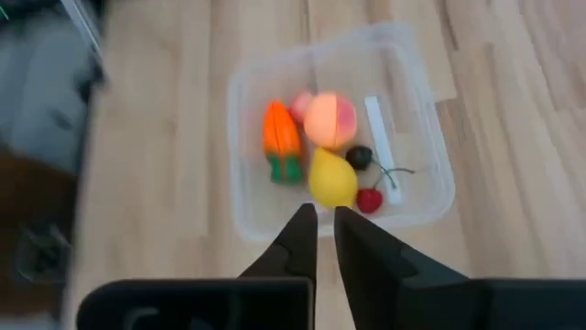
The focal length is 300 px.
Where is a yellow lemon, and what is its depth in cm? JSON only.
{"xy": [331, 179], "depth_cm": 25.5}
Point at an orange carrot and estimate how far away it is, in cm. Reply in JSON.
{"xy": [281, 137], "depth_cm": 28.8}
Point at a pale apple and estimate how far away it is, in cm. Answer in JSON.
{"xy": [330, 120], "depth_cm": 26.6}
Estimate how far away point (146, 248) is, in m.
0.344
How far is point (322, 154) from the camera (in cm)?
27.0
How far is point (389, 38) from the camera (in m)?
0.322
